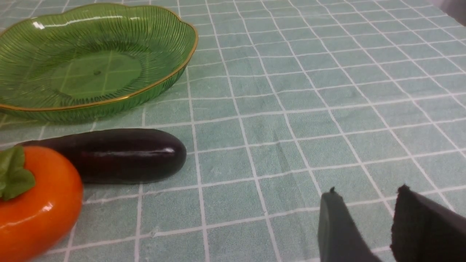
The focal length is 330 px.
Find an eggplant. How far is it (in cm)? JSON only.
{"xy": [109, 154], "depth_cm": 25.8}
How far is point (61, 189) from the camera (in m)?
0.216
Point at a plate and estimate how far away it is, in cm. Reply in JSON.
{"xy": [94, 68], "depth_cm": 41.9}
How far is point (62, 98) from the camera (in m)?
0.372
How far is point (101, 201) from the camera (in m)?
0.267
